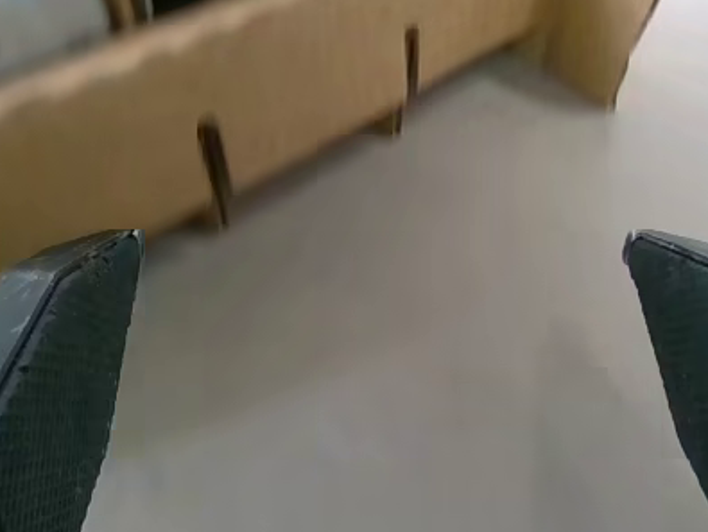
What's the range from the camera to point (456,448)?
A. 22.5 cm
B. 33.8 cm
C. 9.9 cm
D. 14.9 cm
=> C. 9.9 cm
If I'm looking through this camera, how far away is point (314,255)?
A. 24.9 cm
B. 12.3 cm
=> B. 12.3 cm
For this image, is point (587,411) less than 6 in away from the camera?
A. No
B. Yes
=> B. Yes
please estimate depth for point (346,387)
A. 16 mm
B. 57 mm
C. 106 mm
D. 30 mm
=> C. 106 mm
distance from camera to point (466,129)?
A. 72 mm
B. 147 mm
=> B. 147 mm
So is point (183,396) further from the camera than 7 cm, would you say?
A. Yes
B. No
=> A. Yes
